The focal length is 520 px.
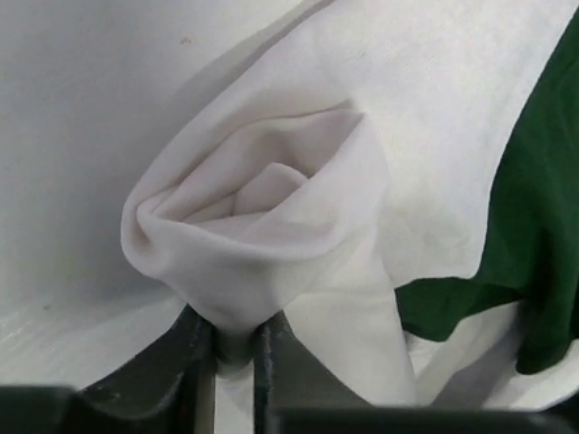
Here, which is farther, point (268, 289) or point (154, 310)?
point (154, 310)

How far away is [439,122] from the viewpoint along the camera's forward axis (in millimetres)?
166

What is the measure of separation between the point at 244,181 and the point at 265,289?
1.15 inches

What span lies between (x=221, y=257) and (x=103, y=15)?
2.31 inches

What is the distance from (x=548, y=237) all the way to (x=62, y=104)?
195 millimetres

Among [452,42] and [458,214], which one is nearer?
[452,42]

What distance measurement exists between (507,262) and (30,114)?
0.629 ft

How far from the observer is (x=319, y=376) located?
0.278 ft

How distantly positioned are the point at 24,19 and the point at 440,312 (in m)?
0.177

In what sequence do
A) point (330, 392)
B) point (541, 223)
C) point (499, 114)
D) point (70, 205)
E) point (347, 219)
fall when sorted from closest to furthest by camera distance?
1. point (330, 392)
2. point (70, 205)
3. point (347, 219)
4. point (499, 114)
5. point (541, 223)

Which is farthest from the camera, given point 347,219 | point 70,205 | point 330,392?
point 347,219

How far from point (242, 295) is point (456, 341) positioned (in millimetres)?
155

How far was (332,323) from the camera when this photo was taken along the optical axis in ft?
0.548

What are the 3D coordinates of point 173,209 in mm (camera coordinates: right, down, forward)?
(-29, -2, 129)

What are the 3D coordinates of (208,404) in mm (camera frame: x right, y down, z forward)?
(-15, 35, 94)

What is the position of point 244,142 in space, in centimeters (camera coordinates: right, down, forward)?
(-1.2, -1.9, 13.3)

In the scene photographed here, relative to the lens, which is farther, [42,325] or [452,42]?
[452,42]

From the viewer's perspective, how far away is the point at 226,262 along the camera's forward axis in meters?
0.121

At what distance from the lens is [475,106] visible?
6.80 inches

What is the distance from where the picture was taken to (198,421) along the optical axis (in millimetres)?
80

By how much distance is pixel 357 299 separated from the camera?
170mm

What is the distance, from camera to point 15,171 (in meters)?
0.112

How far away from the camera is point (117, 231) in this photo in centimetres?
13.3
